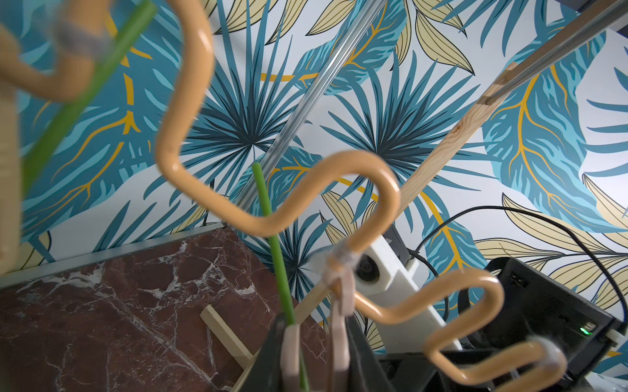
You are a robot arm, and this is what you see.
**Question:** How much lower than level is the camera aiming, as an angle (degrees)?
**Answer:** approx. 12 degrees

